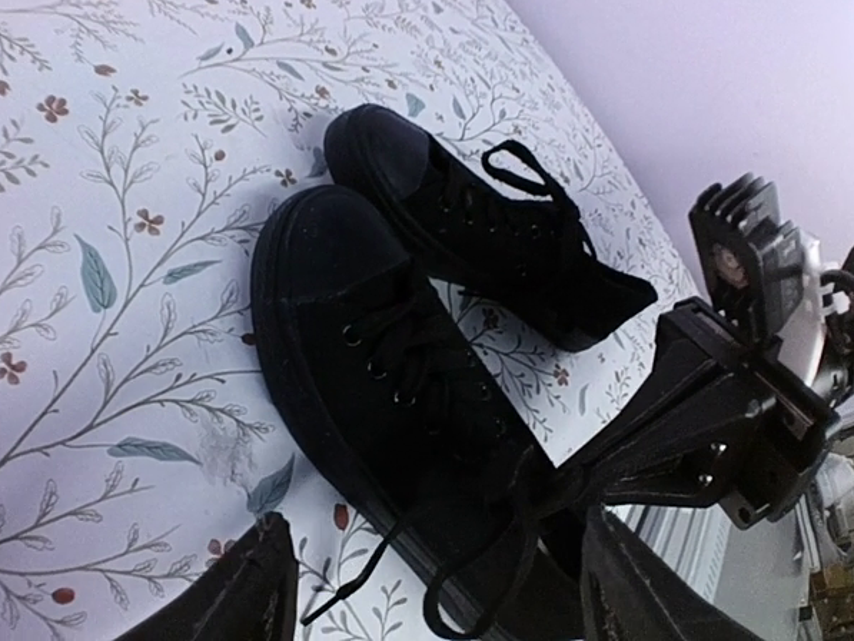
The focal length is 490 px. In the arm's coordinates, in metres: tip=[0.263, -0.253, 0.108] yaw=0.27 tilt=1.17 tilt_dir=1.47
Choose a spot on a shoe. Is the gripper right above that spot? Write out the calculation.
Shoe: at (522, 253)
Spot straight below the gripper: (260, 546)
Error right in the image: about 0.113 m
Error up in the image: about 0.168 m
Image right, in the arm's axes = (cos(yaw), sin(yaw)) = (cos(0.27), sin(0.27)) = (0.964, 0.267)
Image up, in the arm's axes = (-sin(yaw), cos(yaw)) = (-0.267, 0.964)
Move = error right * image right + error up * image up = 0.113 * (0.964, 0.267) + 0.168 * (-0.267, 0.964) = (0.064, 0.192) m
Goal = tip + move = (0.263, -0.253) + (0.064, 0.192) = (0.327, -0.061) m
Distance to move = sqrt(0.064^2 + 0.192^2) = 0.202 m
Lined up (within 0.02 m)? 0.202 >= 0.02, so no
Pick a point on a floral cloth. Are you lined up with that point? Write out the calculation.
Floral cloth: at (163, 93)
Spot straight below the gripper: (260, 546)
Error right in the image: about -0.102 m
Error up in the image: about 0.198 m
Image right, in the arm's axes = (cos(yaw), sin(yaw)) = (cos(0.27), sin(0.27)) = (0.964, 0.267)
Image up, in the arm's axes = (-sin(yaw), cos(yaw)) = (-0.267, 0.964)
Move = error right * image right + error up * image up = -0.102 * (0.964, 0.267) + 0.198 * (-0.267, 0.964) = (-0.151, 0.164) m
Goal = tip + move = (0.263, -0.253) + (-0.151, 0.164) = (0.112, -0.089) m
Distance to move = sqrt((-0.151)^2 + 0.164^2) = 0.223 m
Lined up (within 0.02 m)? 0.223 >= 0.02, so no
